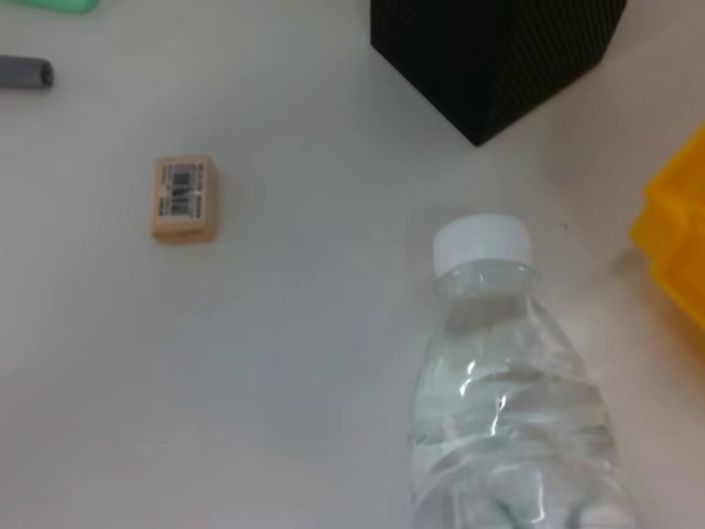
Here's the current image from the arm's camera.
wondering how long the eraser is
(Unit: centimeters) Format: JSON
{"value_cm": 3.3}
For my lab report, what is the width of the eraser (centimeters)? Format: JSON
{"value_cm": 2.3}
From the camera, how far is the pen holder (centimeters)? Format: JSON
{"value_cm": 22.6}
